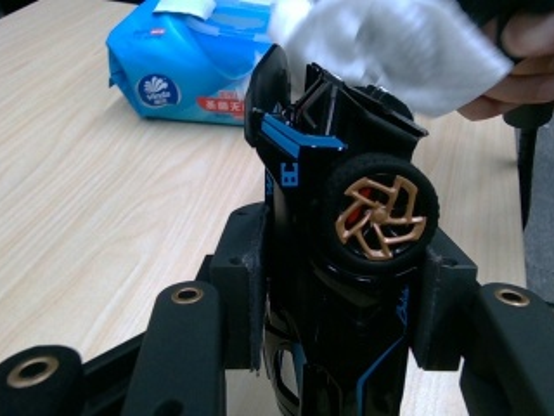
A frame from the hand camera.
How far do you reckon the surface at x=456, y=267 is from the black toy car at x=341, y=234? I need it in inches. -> Approximately 0.9 in
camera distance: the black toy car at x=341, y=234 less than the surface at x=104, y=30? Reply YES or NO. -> YES
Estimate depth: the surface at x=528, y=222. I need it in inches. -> Approximately 40.8 in
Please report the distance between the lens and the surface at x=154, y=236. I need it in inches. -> Approximately 9.8 in
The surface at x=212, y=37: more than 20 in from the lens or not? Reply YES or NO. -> NO
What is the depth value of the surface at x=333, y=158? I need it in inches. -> Approximately 3.0 in
